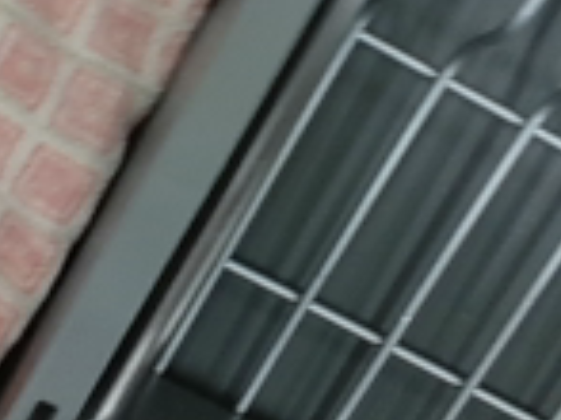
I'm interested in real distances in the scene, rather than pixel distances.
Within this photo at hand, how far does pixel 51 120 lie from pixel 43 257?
0.038 m

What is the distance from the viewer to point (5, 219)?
0.304 meters

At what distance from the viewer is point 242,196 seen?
0.930 ft

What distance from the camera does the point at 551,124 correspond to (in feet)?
1.238

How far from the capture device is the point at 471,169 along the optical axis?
380 mm

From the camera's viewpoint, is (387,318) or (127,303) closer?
(127,303)

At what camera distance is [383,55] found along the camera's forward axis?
0.364 meters

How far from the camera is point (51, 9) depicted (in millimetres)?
285

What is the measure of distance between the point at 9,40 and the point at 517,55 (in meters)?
0.164

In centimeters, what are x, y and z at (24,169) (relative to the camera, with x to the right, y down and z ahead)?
(-6.6, -1.0, 29.6)

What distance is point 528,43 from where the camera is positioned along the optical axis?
370 mm

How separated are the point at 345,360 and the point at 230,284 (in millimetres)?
47

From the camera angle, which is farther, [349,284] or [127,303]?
[349,284]

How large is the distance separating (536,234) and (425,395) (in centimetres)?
6.4

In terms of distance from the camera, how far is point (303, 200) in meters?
0.377

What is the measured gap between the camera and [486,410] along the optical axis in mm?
403

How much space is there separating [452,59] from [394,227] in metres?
0.063

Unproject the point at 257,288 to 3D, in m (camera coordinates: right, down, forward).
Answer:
(-0.008, 0.025, 0.384)

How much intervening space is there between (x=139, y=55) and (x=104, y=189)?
37 mm

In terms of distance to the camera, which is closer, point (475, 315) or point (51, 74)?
point (51, 74)

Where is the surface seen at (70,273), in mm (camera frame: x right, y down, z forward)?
(-55, 17, 308)
